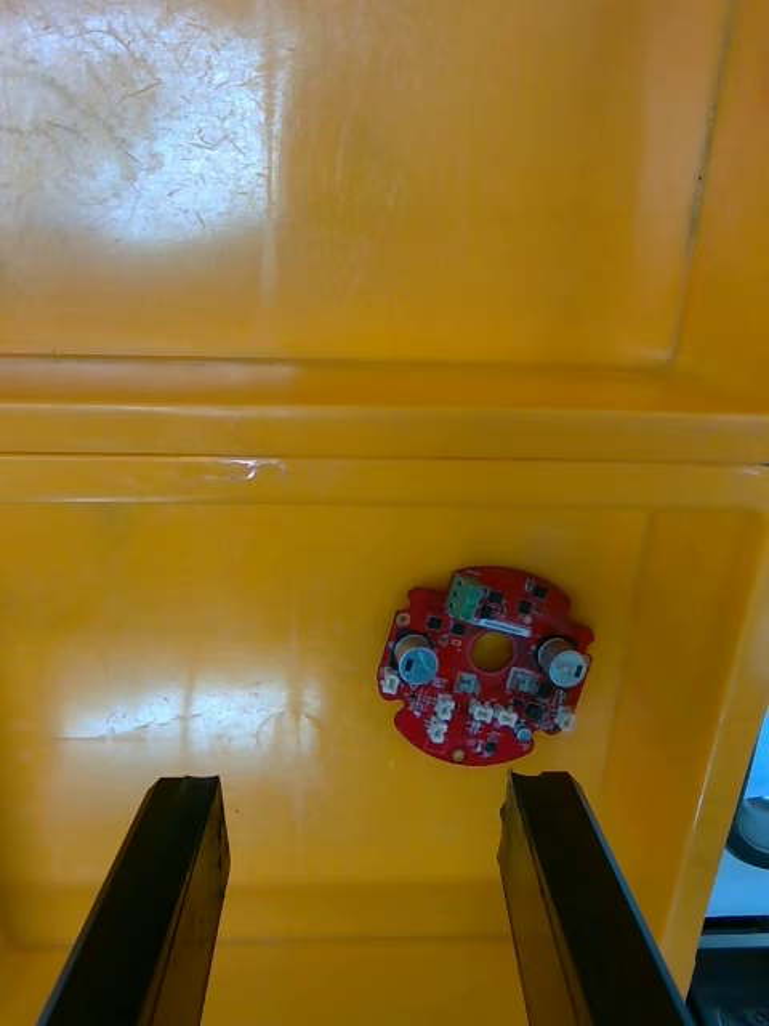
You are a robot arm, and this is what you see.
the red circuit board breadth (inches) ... 3
